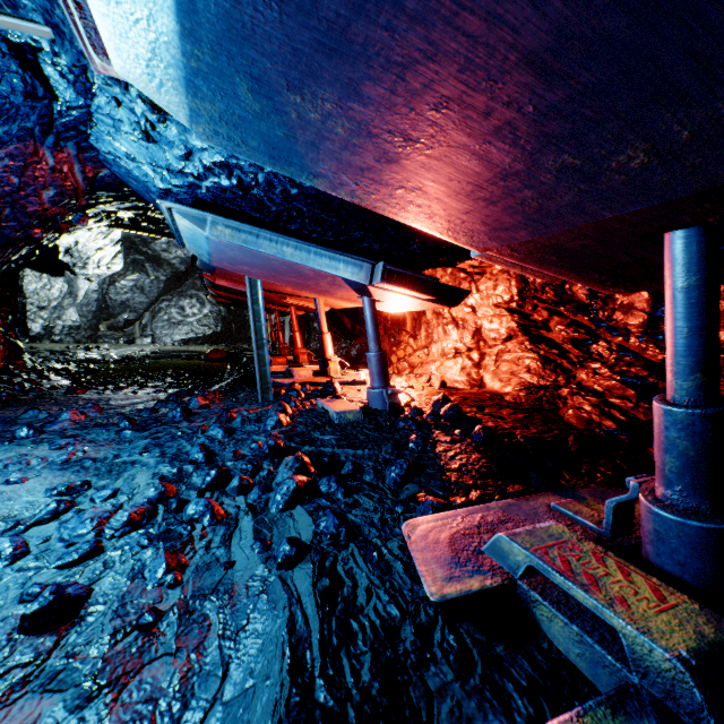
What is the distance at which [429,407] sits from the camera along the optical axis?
4.64 m

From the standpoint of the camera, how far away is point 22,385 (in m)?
6.45

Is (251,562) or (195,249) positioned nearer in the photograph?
(251,562)

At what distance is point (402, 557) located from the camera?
1.93m

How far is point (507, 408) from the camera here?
4699 millimetres

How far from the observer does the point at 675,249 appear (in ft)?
4.67

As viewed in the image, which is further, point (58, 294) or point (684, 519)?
point (58, 294)

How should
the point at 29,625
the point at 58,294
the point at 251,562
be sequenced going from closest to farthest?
the point at 29,625
the point at 251,562
the point at 58,294

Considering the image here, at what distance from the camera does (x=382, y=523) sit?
222 cm

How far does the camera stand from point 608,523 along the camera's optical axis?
6.29ft

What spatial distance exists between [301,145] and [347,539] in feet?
6.44

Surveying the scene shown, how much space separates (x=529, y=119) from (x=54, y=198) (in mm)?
5417

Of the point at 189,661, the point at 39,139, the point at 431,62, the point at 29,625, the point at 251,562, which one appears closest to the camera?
the point at 431,62

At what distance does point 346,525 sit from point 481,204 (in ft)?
5.95

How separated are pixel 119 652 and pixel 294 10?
2.15 m

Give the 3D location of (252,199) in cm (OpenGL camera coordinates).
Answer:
(-84, 124, -278)

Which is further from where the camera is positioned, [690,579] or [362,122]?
[690,579]

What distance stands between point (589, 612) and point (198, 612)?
1625 millimetres

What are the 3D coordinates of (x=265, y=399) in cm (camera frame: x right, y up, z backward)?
(-138, -54, -516)

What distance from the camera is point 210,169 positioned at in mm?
2617

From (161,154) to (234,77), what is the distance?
210 centimetres

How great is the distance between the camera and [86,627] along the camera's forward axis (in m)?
1.51

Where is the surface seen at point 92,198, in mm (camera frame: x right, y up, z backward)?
(-3607, 2185, -4840)
